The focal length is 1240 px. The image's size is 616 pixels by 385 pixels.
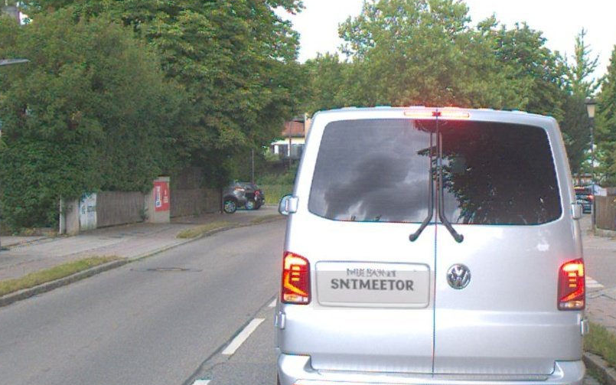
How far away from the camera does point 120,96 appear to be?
33.3 m

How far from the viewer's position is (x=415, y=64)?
77.8m

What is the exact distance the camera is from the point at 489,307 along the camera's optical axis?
6.93m

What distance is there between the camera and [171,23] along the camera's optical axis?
46.2 meters

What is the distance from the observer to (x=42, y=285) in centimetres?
1779

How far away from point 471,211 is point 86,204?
28.4m

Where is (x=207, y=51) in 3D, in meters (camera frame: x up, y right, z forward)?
(4.91, -3.66, 45.48)

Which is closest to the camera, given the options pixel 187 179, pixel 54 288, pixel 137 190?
pixel 54 288

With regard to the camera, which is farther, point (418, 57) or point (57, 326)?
point (418, 57)

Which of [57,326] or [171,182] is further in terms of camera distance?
[171,182]

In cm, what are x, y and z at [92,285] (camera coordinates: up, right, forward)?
(-134, -323, 1885)

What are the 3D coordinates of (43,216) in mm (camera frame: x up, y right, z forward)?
(-627, -7194, 34166)

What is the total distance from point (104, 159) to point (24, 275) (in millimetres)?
16826

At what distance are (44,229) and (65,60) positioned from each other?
4393 millimetres

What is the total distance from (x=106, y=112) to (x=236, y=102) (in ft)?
41.1

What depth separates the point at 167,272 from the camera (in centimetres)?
2176

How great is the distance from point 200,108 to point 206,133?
3.49ft

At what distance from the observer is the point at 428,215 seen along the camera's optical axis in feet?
22.7

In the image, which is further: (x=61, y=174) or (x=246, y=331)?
(x=61, y=174)

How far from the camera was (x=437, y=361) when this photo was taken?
22.6ft

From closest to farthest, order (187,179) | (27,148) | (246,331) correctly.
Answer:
(246,331), (27,148), (187,179)

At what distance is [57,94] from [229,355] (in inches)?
878

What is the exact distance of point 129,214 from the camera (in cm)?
4062
